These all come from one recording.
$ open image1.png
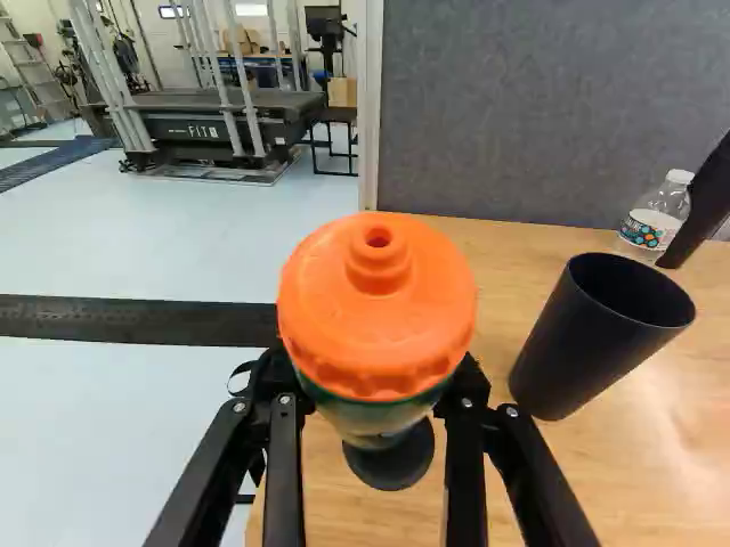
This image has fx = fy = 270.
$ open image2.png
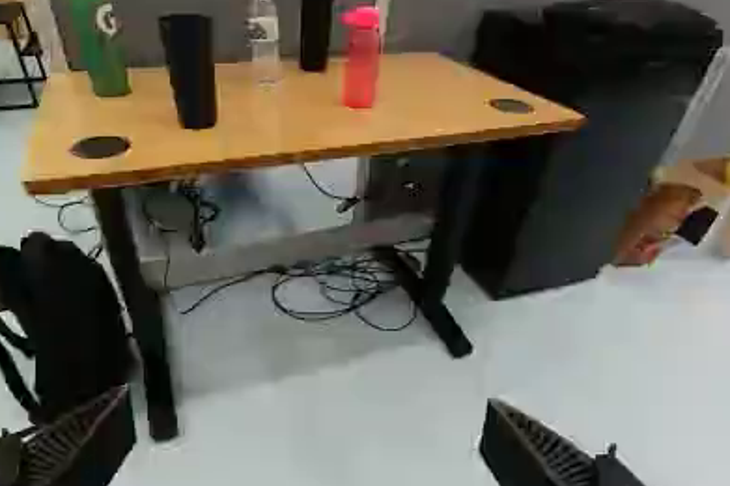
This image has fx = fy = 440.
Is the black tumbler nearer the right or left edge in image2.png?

left

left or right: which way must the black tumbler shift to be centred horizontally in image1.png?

left

